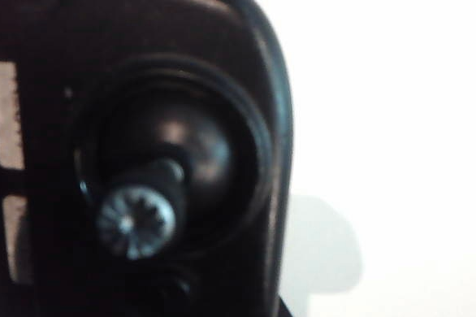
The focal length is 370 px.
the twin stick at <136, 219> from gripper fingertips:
1.8 inches
